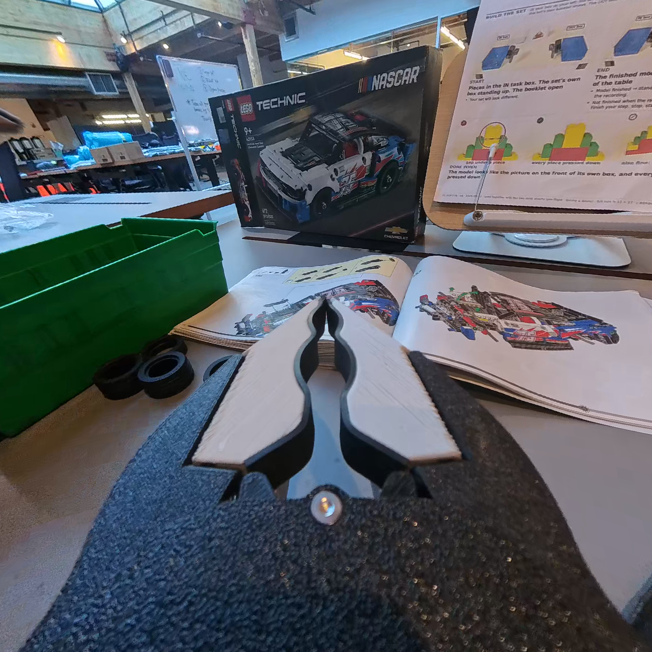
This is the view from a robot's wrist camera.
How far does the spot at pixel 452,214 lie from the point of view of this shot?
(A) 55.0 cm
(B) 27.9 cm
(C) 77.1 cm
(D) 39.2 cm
D
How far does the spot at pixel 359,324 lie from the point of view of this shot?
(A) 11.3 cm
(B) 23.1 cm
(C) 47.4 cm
A
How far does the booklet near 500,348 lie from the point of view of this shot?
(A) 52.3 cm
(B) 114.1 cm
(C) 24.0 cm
C
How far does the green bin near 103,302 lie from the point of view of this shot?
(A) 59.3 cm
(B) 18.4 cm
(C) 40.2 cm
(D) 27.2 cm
D
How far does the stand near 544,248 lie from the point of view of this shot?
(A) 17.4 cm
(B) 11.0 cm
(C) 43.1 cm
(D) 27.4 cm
C
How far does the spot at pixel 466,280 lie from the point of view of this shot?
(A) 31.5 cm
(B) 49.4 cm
A
